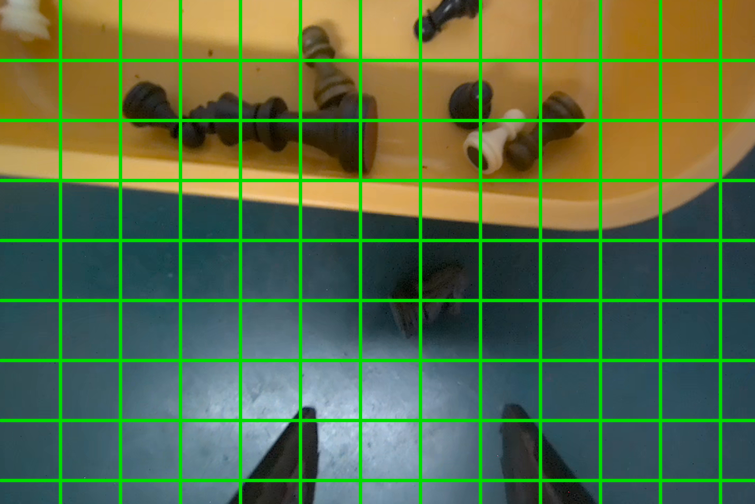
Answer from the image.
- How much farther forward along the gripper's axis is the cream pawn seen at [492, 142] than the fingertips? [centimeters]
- That'd be 6.6 centimetres.
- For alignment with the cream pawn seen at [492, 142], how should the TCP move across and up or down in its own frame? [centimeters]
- The offset is 3.3 centimetres right and 5.7 centimetres up.
